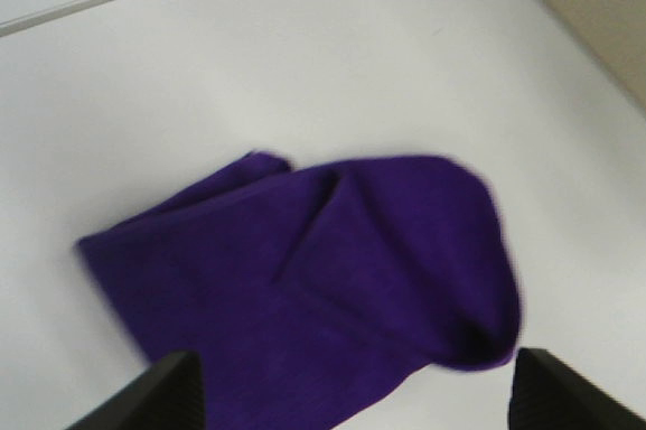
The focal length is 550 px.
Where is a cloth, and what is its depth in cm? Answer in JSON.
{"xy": [319, 282], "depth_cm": 27.7}
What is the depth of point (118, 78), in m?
0.272
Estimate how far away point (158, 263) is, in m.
0.252
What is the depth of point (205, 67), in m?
0.291
